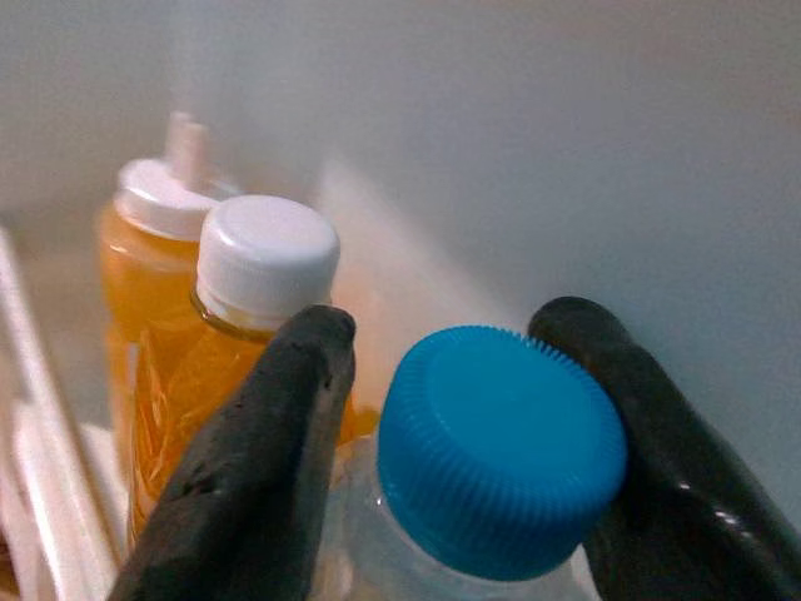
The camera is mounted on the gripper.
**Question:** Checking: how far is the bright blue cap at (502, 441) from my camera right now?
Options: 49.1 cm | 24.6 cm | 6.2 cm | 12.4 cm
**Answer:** 6.2 cm

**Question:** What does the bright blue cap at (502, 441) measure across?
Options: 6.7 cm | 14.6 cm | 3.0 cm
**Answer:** 3.0 cm

